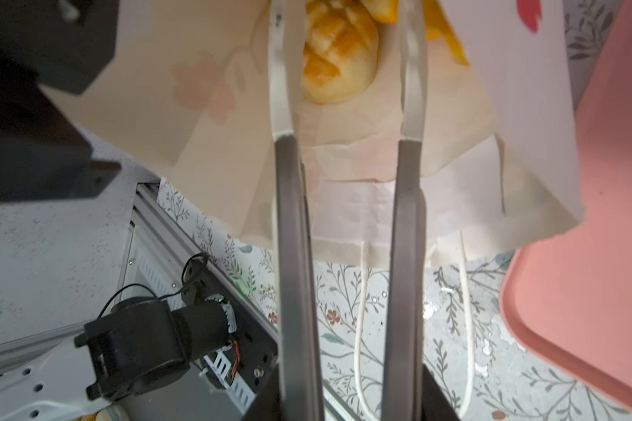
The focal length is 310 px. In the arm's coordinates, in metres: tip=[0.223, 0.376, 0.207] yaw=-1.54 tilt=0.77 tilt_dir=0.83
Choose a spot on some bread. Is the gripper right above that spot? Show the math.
Bread: pixel (341, 47)
Spot straight below the gripper: (480, 280)
Error right in the image ≈ -0.072 m
Error up in the image ≈ 0.163 m
Image right, in the arm's axes = (cos(yaw), sin(yaw)) = (cos(-1.54), sin(-1.54)) = (0.031, -1.000)
Image up, in the arm's axes = (-sin(yaw), cos(yaw)) = (1.000, 0.031)
Move = error right × image right + error up × image up = -0.072 × (0.031, -1.000) + 0.163 × (1.000, 0.031) = (0.161, 0.077) m
Goal = tip + move = (0.223, 0.376) + (0.161, 0.077) = (0.384, 0.453) m
Distance to move = √(0.161² + 0.077²) = 0.178 m
Lined up (within 0.02 m)? 0.178 ≥ 0.02, so no
